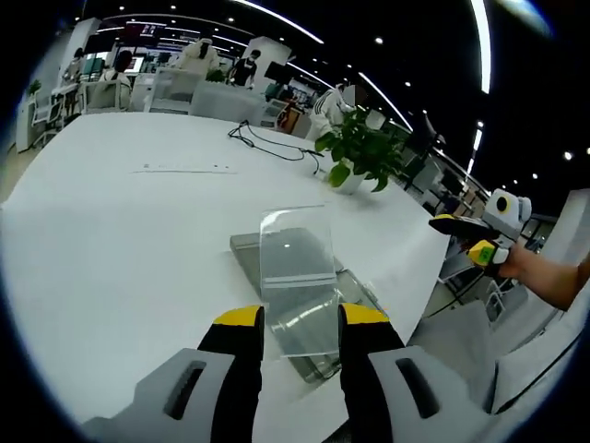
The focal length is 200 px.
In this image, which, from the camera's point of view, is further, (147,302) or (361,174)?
(361,174)

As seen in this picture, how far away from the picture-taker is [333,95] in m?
1.353

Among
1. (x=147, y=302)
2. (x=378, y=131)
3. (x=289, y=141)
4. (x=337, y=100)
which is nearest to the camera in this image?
(x=147, y=302)

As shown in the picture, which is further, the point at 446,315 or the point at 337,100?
the point at 337,100

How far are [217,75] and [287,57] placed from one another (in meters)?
3.238

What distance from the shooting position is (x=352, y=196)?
779 millimetres

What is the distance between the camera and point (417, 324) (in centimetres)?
33.5

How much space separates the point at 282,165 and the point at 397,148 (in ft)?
1.457

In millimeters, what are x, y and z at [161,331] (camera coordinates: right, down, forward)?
(-156, 126, 152)

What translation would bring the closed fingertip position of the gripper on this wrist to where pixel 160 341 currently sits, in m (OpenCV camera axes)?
(-0.157, 0.075, 0.027)

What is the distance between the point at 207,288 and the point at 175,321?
2.68 inches

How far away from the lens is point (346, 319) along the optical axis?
0.085m

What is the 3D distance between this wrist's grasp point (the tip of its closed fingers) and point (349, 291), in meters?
0.218

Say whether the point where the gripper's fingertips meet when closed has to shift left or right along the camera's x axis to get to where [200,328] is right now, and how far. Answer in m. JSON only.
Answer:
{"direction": "left", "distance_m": 0.120}

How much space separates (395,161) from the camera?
635mm

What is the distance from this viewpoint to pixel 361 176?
72.2cm

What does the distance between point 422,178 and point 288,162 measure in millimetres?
5442

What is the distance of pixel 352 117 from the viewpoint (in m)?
0.645

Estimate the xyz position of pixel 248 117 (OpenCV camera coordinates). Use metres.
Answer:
(-0.310, -0.625, 1.040)

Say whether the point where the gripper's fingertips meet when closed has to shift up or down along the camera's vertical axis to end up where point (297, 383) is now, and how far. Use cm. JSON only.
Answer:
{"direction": "down", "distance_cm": 13.9}

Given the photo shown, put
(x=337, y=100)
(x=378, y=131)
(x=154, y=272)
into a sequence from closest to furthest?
1. (x=154, y=272)
2. (x=378, y=131)
3. (x=337, y=100)

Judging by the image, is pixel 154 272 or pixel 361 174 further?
pixel 361 174

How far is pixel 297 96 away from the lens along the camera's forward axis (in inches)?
186.64

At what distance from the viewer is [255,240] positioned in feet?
1.000

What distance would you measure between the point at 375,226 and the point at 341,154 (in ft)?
0.921

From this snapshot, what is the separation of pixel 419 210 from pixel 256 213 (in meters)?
1.391

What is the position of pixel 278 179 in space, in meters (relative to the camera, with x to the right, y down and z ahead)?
(-0.063, -0.125, 0.587)
